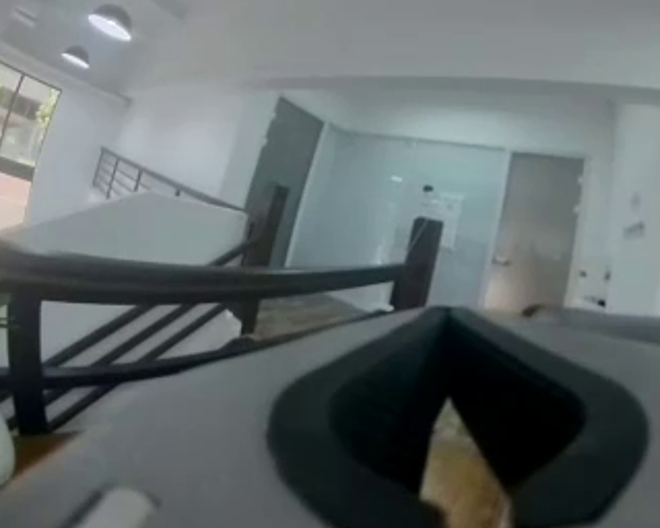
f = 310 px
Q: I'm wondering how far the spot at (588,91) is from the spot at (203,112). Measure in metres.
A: 4.58 m
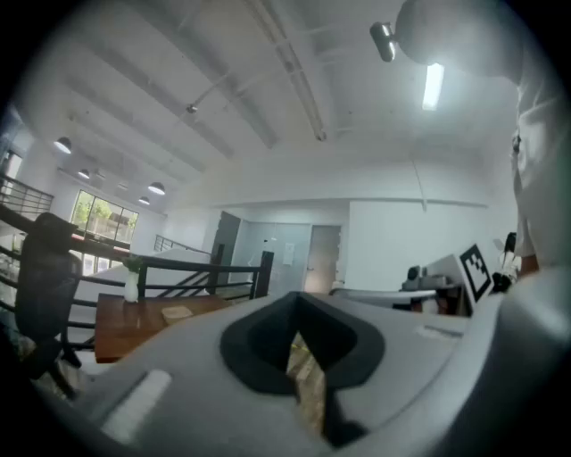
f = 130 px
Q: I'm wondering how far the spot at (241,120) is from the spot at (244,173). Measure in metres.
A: 1.36 m
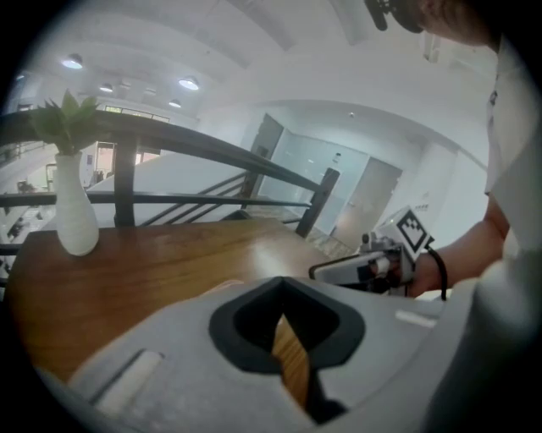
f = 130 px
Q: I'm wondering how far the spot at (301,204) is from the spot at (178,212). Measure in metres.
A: 1.80 m
